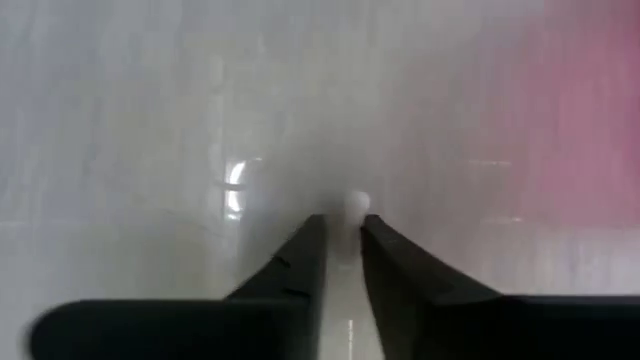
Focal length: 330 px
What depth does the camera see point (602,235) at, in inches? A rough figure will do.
About 4 in
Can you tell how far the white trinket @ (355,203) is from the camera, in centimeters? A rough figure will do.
About 10 cm
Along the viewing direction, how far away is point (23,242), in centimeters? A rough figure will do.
About 9 cm
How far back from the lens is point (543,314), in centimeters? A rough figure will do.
About 4 cm
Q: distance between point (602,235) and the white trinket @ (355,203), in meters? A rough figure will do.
About 0.09 m
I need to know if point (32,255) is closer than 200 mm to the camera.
Yes
